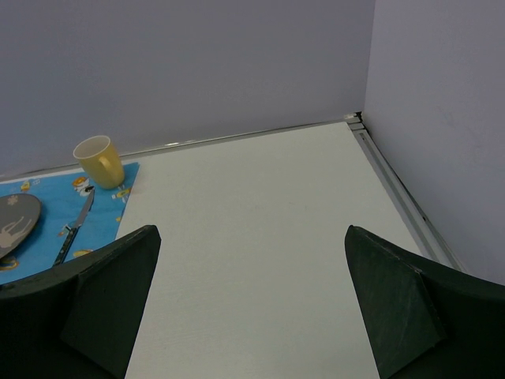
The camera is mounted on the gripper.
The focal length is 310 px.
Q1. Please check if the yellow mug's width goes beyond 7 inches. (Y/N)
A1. N

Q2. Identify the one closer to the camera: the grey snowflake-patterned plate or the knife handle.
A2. the knife handle

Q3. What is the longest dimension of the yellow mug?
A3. 4.7 inches

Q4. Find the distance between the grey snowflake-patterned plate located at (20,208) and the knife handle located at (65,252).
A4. 8.1 inches

